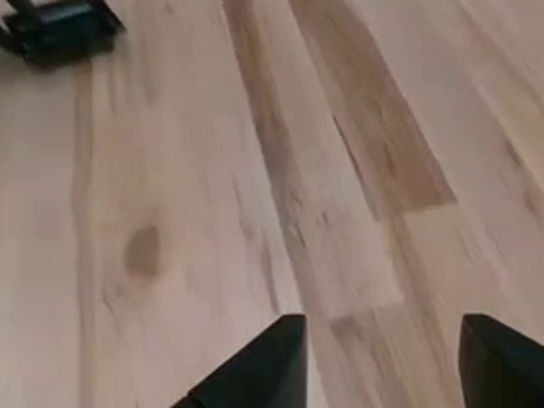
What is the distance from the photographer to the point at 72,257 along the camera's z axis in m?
0.30

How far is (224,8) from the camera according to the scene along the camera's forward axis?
439mm

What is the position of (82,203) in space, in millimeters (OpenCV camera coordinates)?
(-94, 0, 326)

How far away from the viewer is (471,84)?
0.36 metres

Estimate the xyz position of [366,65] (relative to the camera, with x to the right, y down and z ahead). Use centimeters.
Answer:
(5.8, -8.5, 38.4)

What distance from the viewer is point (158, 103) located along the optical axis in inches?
14.72

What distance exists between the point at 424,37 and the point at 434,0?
0.04 m

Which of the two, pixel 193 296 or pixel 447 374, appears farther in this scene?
pixel 193 296

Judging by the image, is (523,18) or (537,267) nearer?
(537,267)

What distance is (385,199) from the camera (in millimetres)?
310

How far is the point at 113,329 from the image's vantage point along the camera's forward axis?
273 mm

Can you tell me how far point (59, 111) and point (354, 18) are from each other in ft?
0.64

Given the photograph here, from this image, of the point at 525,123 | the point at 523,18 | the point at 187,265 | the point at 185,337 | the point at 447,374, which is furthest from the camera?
the point at 523,18

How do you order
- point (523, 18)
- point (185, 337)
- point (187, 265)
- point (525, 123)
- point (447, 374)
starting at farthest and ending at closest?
point (523, 18) > point (525, 123) > point (187, 265) > point (185, 337) > point (447, 374)

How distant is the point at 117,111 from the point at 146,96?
2.0 cm

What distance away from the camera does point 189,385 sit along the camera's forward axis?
252 mm

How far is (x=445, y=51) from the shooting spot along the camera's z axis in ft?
1.27

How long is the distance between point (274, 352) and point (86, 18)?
37.4 cm

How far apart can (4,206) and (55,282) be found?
2.39 inches

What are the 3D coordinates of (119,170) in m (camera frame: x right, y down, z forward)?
(-0.079, -0.018, 0.340)

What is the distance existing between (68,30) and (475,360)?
37.7 cm

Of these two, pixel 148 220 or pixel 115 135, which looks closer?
pixel 148 220

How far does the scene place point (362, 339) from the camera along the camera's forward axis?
0.846 ft
